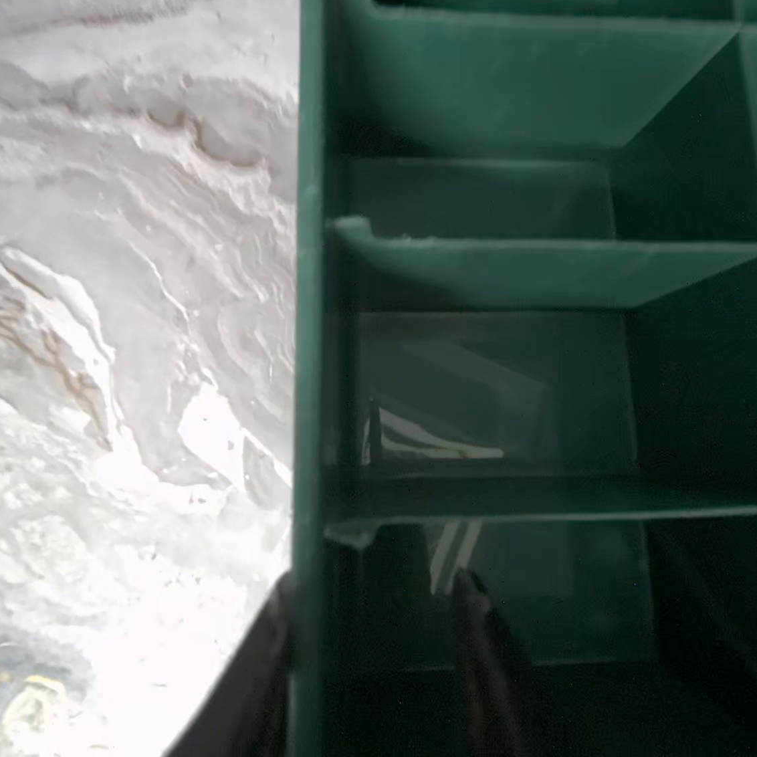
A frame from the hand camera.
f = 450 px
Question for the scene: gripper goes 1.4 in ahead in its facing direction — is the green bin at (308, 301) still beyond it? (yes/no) No
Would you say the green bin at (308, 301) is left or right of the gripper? left
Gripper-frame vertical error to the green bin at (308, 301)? Up 2.3 in
